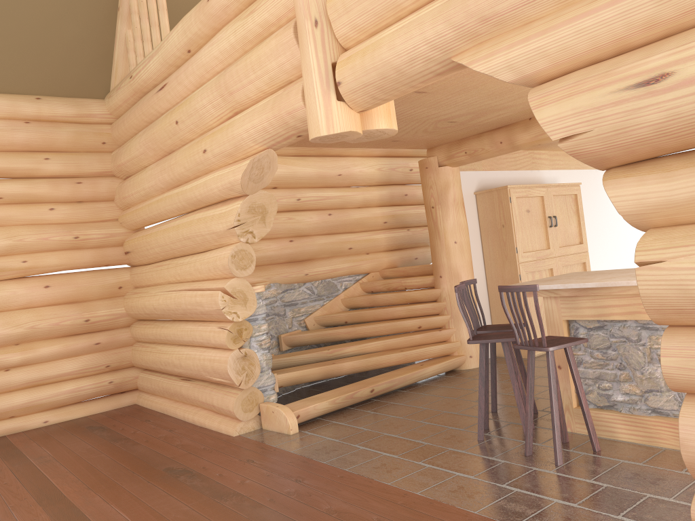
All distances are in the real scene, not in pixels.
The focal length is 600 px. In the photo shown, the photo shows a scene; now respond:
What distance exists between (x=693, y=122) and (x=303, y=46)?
2850mm

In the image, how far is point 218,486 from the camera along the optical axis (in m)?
4.80

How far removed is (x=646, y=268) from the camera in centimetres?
268

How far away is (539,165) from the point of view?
9760 millimetres

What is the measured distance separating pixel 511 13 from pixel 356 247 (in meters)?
5.80

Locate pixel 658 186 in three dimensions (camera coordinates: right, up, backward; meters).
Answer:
(1.41, 0.34, -2.72)

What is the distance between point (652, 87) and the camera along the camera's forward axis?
257cm

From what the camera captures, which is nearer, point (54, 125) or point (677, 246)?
point (677, 246)

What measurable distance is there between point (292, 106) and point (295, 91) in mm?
114

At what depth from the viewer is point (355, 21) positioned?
165 inches

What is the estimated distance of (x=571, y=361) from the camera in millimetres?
4512

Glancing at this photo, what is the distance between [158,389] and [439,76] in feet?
19.5

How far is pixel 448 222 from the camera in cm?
815

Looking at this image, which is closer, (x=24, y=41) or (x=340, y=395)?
(x=340, y=395)

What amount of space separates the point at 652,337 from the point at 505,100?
108 inches

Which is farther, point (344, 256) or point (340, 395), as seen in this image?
point (344, 256)

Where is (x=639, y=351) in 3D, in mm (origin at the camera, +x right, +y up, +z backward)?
(2205, -685, -4553)

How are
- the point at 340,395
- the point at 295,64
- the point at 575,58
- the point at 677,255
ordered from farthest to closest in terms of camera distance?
the point at 340,395 → the point at 295,64 → the point at 575,58 → the point at 677,255

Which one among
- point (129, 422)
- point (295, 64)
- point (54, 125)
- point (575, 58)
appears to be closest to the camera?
point (575, 58)

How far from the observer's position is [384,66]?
396 centimetres

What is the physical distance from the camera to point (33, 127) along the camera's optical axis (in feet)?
26.2

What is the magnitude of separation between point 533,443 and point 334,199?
4.80 meters

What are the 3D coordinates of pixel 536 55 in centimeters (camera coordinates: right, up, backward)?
(98, 106, -311)
